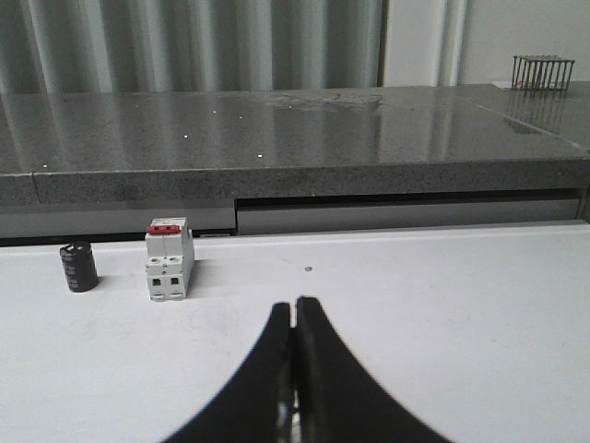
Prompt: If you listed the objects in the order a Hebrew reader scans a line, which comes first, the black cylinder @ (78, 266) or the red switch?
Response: the red switch

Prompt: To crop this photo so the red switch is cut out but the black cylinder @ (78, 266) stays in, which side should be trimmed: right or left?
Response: right

